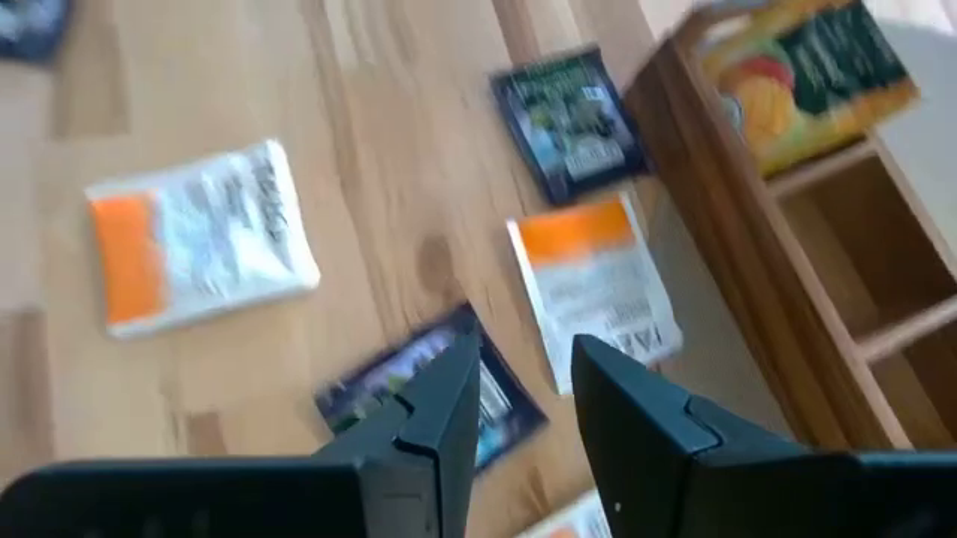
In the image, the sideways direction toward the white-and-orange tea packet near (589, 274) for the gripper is right.
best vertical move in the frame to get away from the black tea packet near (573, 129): down
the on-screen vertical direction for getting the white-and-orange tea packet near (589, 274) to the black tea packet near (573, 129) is up
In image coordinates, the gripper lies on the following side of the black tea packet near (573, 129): left.
